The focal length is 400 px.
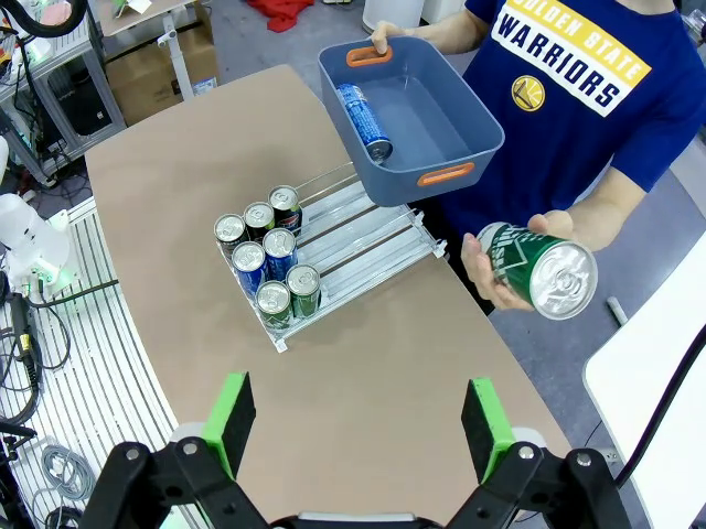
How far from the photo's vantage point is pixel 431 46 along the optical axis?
1.881 ft

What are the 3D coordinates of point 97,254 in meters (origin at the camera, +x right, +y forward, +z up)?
(-0.641, 0.857, 0.049)

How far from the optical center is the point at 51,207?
1660 millimetres

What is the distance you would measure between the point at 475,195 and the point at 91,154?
3.011 feet

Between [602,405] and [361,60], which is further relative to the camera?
[602,405]

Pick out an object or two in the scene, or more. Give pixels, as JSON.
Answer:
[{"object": "slim green aluminium drink can", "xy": [539, 270]}]

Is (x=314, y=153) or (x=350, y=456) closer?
(x=350, y=456)

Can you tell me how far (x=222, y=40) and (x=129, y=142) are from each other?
191.6cm

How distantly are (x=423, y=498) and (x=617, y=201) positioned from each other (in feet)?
1.92

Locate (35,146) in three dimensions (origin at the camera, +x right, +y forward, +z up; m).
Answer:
(-1.730, 1.594, 0.698)

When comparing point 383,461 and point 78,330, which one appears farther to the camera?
point 78,330

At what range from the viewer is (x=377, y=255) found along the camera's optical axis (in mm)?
769

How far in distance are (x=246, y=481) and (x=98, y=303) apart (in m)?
0.55

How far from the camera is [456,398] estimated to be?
677mm

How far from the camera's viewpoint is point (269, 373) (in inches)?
26.29

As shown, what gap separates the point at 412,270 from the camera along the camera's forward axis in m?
0.77

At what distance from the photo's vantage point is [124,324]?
797mm

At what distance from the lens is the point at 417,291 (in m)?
0.75
